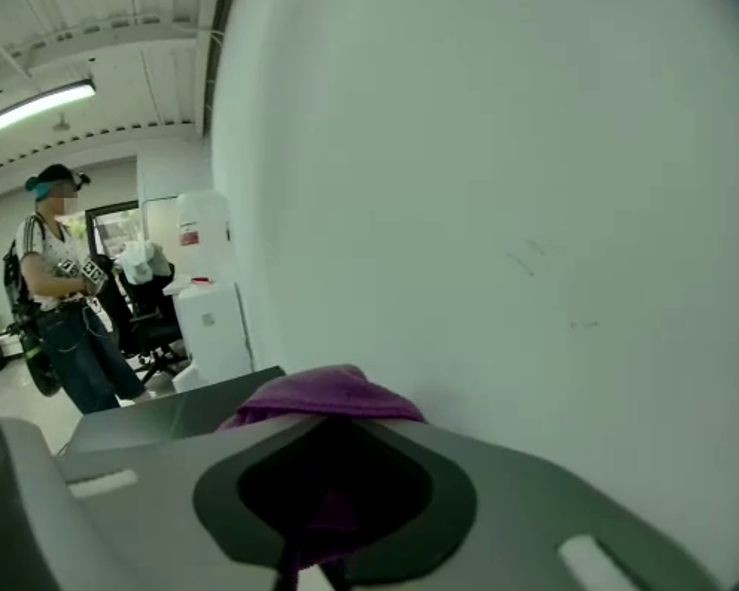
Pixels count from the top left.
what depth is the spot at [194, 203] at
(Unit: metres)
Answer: roughly 0.871 metres
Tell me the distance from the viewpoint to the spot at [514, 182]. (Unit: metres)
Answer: roughly 0.096 metres
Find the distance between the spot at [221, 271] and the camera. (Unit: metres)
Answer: roughly 1.021 metres
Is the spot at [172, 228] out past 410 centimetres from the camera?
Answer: no
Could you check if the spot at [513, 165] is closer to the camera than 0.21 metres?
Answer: yes
